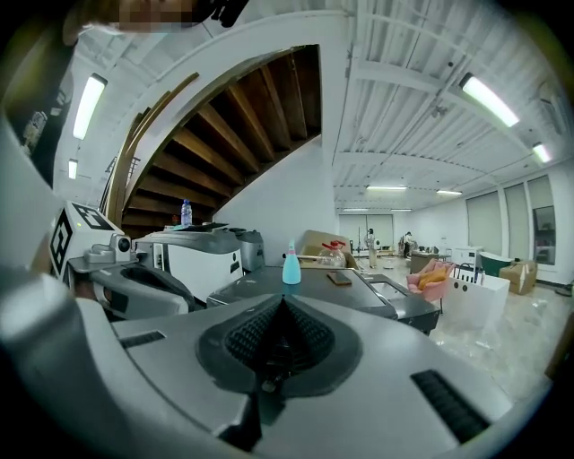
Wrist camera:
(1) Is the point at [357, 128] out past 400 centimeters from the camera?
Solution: No.
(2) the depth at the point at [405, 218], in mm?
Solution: The z-distance from the camera to the point at [405, 218] is 4518 millimeters.
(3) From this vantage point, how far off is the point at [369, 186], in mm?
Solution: Looking through the camera, the point at [369, 186] is about 3283 millimeters away.
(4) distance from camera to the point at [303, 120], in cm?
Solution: The camera is separated from the point at [303, 120] by 139.0 centimeters.
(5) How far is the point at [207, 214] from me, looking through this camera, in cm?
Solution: From the viewpoint of this photo, the point at [207, 214] is 201.0 centimeters away.
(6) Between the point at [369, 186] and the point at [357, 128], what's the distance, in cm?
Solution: The distance separating the point at [369, 186] and the point at [357, 128] is roughly 201.7 centimeters.
